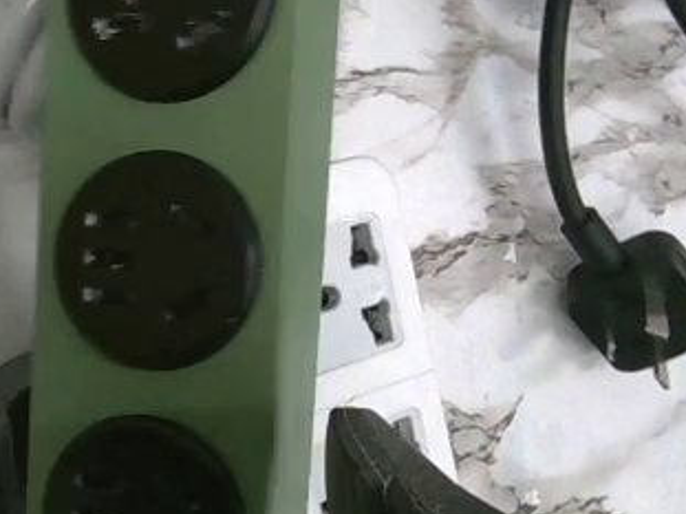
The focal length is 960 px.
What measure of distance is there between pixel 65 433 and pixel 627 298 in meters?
0.193

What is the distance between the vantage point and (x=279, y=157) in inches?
5.22

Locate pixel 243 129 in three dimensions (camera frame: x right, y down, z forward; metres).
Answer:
(-0.014, -0.018, 0.133)

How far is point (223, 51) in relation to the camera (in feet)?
0.428

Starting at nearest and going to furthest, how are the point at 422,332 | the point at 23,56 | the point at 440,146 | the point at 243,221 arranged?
the point at 243,221, the point at 23,56, the point at 422,332, the point at 440,146

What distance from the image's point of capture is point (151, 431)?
0.130 m

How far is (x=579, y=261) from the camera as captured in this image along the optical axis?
1.014 feet

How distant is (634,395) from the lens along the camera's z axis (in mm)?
321

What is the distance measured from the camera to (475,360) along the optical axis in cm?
28.9

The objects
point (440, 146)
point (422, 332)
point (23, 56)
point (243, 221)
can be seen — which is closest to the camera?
point (243, 221)

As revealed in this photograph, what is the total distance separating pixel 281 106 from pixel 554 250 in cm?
18.8

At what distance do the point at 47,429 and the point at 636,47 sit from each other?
0.250 meters

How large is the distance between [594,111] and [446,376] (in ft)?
0.322

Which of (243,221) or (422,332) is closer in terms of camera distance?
(243,221)

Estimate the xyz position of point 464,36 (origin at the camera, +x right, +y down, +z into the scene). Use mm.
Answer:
(34, -64, 288)

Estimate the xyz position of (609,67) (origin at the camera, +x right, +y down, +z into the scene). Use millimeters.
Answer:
(83, -59, 317)

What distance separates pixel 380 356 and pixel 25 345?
8.6 cm

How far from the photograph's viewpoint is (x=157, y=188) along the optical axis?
130mm

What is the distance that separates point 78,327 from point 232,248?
2.5 cm

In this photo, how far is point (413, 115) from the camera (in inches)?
10.98

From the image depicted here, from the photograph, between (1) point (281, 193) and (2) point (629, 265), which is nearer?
(1) point (281, 193)

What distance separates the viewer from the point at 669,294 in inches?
11.22

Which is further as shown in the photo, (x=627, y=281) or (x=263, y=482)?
(x=627, y=281)
